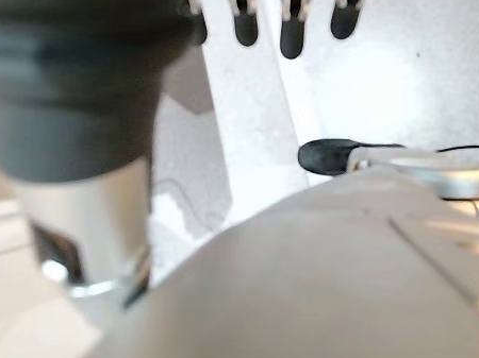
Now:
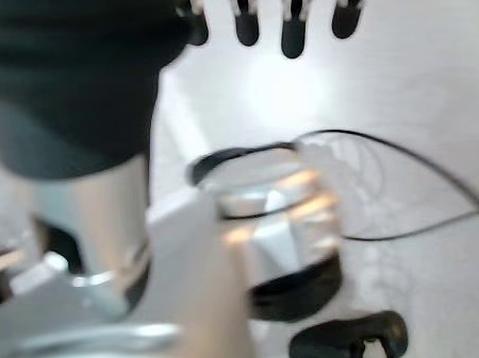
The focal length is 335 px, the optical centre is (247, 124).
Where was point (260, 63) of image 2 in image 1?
[395, 62]
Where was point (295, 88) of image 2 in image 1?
[428, 94]
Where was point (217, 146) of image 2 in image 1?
[331, 134]
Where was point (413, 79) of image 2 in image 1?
out of view
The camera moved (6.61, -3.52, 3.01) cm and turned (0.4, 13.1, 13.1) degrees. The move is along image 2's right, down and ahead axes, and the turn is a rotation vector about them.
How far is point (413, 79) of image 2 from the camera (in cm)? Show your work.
Match in image 1: out of view, so can't triangulate
Depth by eye ≈ 58.1 cm
